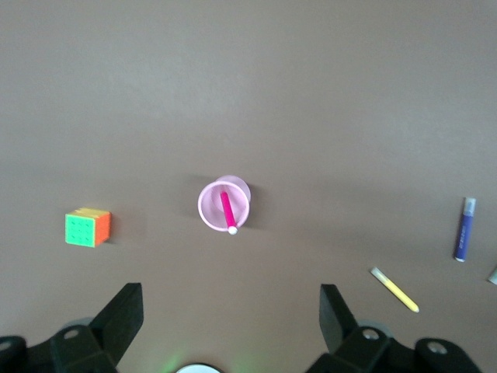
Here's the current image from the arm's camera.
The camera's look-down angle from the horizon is 79°.
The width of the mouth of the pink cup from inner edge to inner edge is 83 mm.
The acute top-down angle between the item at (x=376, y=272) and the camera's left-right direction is 43°.
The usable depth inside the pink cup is 92 mm.
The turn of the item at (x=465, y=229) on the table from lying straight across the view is 85°.
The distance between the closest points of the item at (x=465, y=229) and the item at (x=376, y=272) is 123 mm.
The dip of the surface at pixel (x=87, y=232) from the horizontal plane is 1°.
